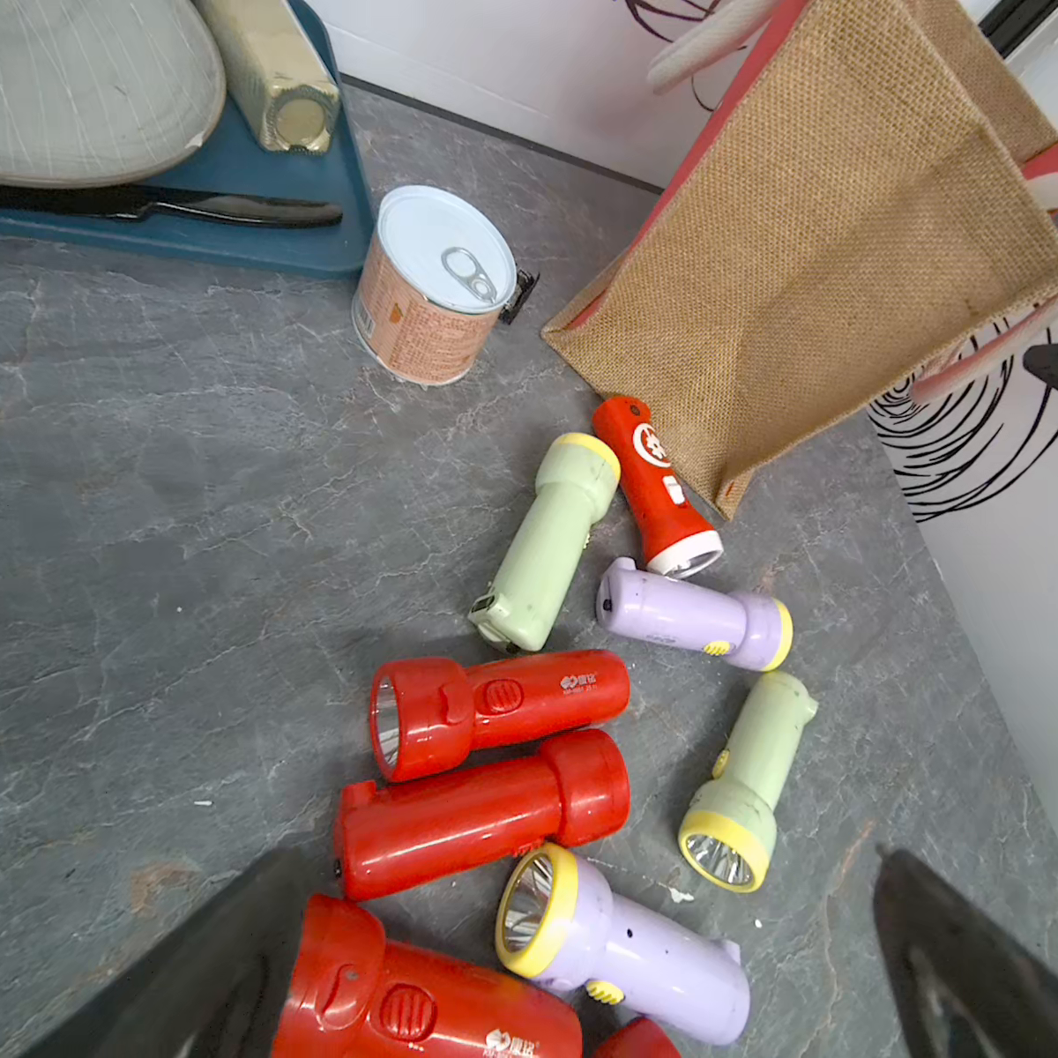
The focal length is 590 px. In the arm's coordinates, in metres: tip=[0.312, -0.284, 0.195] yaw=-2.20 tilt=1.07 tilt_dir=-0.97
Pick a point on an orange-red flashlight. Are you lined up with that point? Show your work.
Orange-red flashlight: at (657, 486)
Going straight down, the gripper lands at: (361, 876)
Gap right in the image ≈ 0.140 m
Gap up in the image ≈ 0.200 m
Image right, in the arm's axes = (cos(yaw), sin(yaw)) = (cos(-2.20), sin(-2.20)) = (-0.589, -0.808)
Image up, in the arm's axes = (-sin(yaw), cos(yaw)) = (0.808, -0.589)
Move = gap right × image right + gap up × image up = 0.140 × (-0.589, -0.808) + 0.200 × (0.808, -0.589) = (0.079, -0.231) m
Goal = tip + move = (0.312, -0.284) + (0.079, -0.231) = (0.391, -0.515) m
Length of the move = √(0.079² + (-0.231)²) = 0.244 m
Lined up (within 0.02 m)? 0.244 ≥ 0.02, so no
